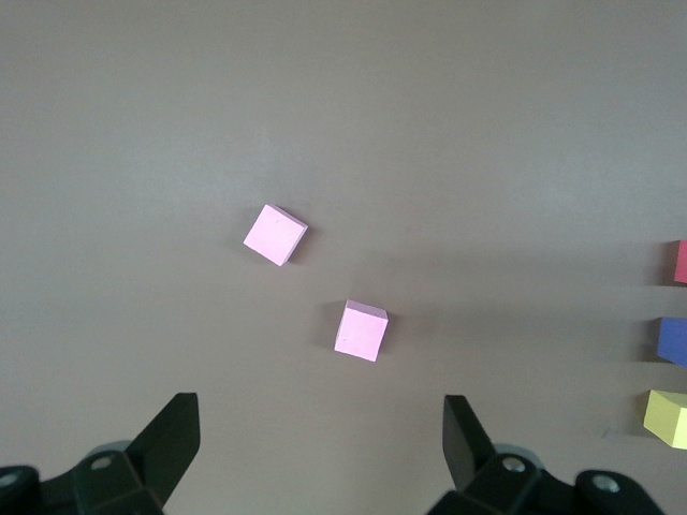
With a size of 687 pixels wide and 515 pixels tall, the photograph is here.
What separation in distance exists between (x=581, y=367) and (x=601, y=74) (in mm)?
432

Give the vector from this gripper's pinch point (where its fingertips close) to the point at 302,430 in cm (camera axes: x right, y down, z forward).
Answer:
(-6.1, 20.5, 49.3)

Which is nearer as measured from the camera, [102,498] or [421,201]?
[102,498]

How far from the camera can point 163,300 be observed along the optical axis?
63.8cm

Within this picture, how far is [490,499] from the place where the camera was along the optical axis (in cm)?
8.9

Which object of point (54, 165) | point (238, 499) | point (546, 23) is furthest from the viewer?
point (238, 499)

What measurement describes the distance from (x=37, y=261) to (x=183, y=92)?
345 millimetres

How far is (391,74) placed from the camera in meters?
0.593

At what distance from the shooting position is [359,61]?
592 mm

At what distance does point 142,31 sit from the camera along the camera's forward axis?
23.38 inches

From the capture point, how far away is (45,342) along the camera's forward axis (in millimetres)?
651

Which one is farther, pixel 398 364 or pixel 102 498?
pixel 398 364

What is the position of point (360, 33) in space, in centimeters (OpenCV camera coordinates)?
(1.9, -32.5, 58.8)

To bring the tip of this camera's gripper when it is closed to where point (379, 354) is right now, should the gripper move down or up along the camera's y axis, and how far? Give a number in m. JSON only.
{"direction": "down", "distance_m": 0.080}

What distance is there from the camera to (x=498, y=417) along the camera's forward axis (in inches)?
25.47

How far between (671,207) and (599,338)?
0.218 meters

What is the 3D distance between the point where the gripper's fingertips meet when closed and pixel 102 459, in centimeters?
8.0

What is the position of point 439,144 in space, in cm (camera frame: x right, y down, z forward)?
(13.4, -17.1, 60.3)

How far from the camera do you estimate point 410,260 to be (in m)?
0.623

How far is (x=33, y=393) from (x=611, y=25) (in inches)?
40.59

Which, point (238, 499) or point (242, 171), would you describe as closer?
point (242, 171)

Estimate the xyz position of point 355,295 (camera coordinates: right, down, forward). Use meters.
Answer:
(0.013, 0.051, 0.631)

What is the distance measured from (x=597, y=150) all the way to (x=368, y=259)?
36.7 centimetres

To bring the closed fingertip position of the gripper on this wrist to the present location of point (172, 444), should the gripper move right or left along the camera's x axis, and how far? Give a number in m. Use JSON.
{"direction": "left", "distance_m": 0.044}

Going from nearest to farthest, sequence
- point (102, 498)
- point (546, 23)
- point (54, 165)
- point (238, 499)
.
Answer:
point (102, 498) < point (546, 23) < point (54, 165) < point (238, 499)

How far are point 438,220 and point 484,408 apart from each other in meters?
0.302

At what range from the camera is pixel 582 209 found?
608 millimetres
